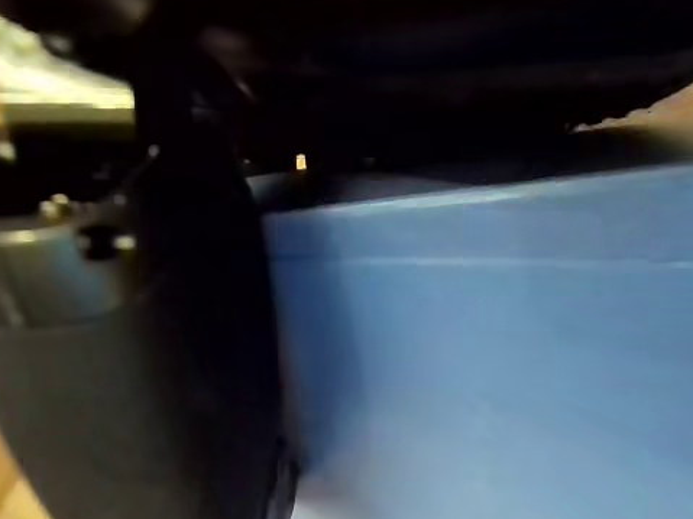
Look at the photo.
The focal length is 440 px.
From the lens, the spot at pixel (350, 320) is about 6.7cm away.
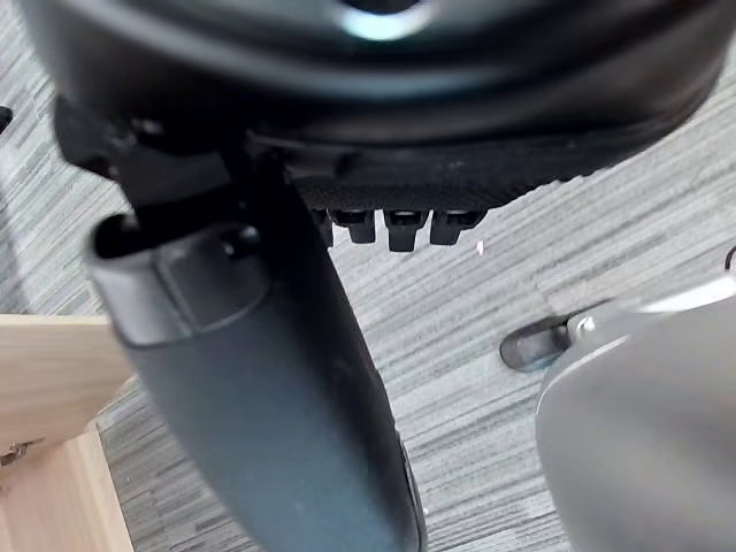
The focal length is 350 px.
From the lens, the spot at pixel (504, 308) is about 56.4cm away.
